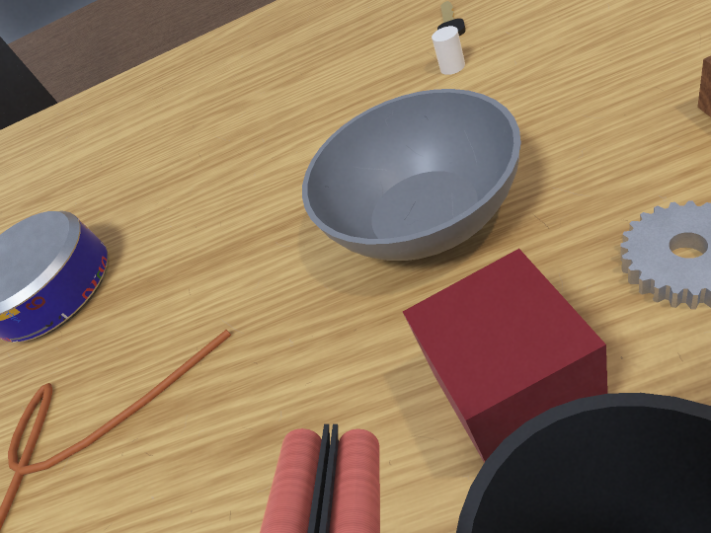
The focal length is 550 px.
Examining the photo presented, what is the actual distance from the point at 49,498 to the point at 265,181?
0.694 feet

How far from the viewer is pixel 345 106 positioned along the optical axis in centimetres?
38.6

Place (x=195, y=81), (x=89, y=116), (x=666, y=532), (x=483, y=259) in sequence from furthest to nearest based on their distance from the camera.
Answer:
(x=89, y=116) → (x=195, y=81) → (x=483, y=259) → (x=666, y=532)

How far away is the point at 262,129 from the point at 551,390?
301mm

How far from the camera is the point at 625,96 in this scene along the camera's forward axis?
0.296 metres

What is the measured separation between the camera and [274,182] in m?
0.358

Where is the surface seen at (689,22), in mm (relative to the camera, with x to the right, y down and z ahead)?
(191, -139, 316)

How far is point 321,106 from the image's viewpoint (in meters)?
0.397

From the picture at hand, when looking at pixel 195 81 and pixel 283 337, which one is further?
pixel 195 81

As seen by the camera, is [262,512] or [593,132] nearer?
[262,512]

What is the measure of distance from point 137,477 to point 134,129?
0.326m

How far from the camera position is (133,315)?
323 mm

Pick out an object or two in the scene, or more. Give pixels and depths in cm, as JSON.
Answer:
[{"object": "cap", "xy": [448, 50], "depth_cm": 35.3}, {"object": "bowl", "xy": [414, 174], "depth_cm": 30.8}, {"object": "cube", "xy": [507, 348], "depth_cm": 17.4}, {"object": "key", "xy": [449, 19], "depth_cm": 40.5}, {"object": "gear", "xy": [657, 257], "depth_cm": 21.9}, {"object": "can", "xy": [46, 273], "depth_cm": 32.0}]

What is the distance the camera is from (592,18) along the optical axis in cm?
35.1

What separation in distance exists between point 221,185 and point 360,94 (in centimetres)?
11.6

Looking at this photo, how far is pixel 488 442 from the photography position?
0.588 feet

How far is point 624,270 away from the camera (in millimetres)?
229

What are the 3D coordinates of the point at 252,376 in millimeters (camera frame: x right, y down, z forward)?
(-49, 52, 264)
